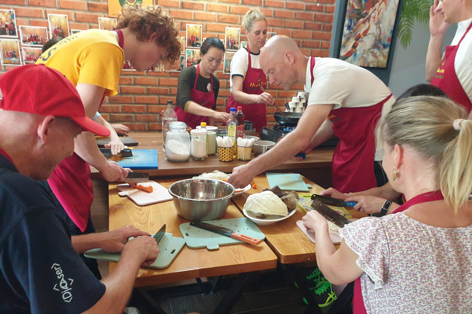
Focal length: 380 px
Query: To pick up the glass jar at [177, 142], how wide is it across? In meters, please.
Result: about 0.14 metres
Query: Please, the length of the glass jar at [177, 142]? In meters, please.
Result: about 0.23 metres
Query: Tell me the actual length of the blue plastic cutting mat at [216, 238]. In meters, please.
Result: about 0.30 metres
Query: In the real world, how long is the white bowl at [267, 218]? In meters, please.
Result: about 0.21 metres
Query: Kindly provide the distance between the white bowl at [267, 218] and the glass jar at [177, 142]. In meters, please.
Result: about 0.83 metres
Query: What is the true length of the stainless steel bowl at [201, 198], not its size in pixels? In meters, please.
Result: about 0.25 metres
